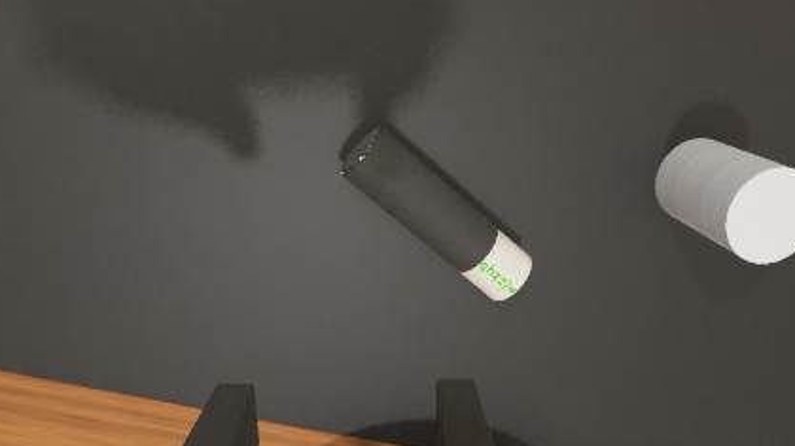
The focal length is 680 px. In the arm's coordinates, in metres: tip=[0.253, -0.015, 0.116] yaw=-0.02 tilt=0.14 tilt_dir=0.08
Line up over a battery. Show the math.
Battery: at (436, 214)
Spot straight below the gripper: (324, 227)
Error right in the picture ~ 0.032 m
Error up in the picture ~ 0.009 m
Picture right, in the arm's axes = (cos(yaw), sin(yaw)) = (cos(-0.02), sin(-0.02)) = (1.000, -0.020)
Picture up, in the arm's axes = (-sin(yaw), cos(yaw)) = (0.020, 1.000)
Move = error right * picture right + error up * picture up = 0.032 * (1.000, -0.020) + 0.009 * (0.020, 1.000) = (0.032, 0.008) m
Goal = tip + move = (0.253, -0.015) + (0.032, 0.008) = (0.285, -0.007) m
Distance to move = sqrt(0.032**2 + 0.008**2) = 0.033 m
Lined up to begin with (within 0.02 m)? 0.033 >= 0.02, so no
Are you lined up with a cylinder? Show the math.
Cylinder: at (739, 199)
Spot straight below the gripper: (324, 227)
Error right in the picture ~ 0.114 m
Error up in the picture ~ 0.015 m
Picture right, in the arm's axes = (cos(yaw), sin(yaw)) = (cos(-0.02), sin(-0.02)) = (1.000, -0.020)
Picture up, in the arm's axes = (-sin(yaw), cos(yaw)) = (0.020, 1.000)
Move = error right * picture right + error up * picture up = 0.114 * (1.000, -0.020) + 0.015 * (0.020, 1.000) = (0.114, 0.013) m
Goal = tip + move = (0.253, -0.015) + (0.114, 0.013) = (0.367, -0.002) m
Distance to move = sqrt(0.114**2 + 0.013**2) = 0.115 m
Lined up (within 0.02 m)? 0.115 >= 0.02, so no
